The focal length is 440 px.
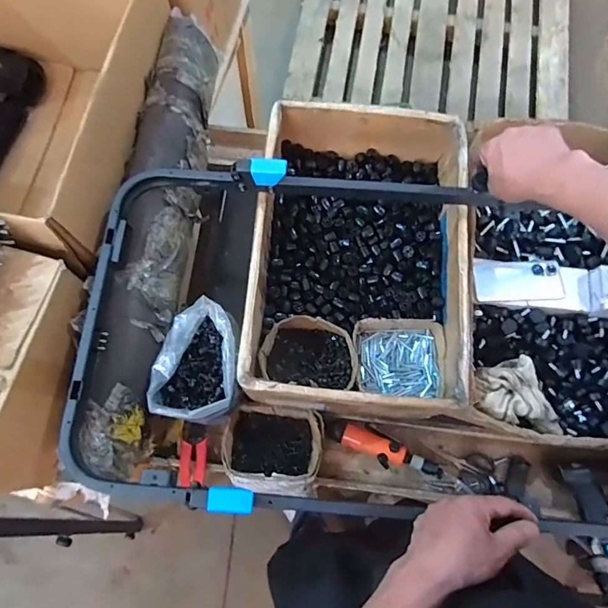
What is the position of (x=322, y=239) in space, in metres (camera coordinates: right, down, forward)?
(0.035, -0.121, 0.851)

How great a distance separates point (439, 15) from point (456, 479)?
1921 millimetres

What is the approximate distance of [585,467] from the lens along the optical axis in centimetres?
78.5

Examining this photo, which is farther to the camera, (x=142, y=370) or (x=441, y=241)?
(x=441, y=241)

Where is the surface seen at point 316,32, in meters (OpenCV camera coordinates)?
(0.052, -1.122, 1.890)

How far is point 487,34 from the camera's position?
6.173 feet

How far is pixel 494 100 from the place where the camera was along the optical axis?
1767 mm

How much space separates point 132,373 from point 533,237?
0.770 m

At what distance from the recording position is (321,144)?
2.922 ft

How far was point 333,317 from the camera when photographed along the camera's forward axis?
81.0 centimetres

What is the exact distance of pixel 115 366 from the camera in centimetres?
64.3

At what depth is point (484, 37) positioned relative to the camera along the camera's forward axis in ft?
6.167

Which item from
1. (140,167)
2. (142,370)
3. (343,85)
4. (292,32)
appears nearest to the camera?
(142,370)

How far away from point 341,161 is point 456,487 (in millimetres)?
658

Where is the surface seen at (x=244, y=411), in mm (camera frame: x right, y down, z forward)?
(-110, 200, 798)

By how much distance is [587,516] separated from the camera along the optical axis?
0.749 metres

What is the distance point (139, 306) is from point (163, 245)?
106mm

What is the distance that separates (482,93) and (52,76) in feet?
5.066

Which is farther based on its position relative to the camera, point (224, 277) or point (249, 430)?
point (224, 277)

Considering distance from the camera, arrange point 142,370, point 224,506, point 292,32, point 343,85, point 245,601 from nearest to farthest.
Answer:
point 224,506 → point 142,370 → point 245,601 → point 343,85 → point 292,32

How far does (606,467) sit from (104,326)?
0.892m

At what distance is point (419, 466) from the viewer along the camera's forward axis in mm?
775
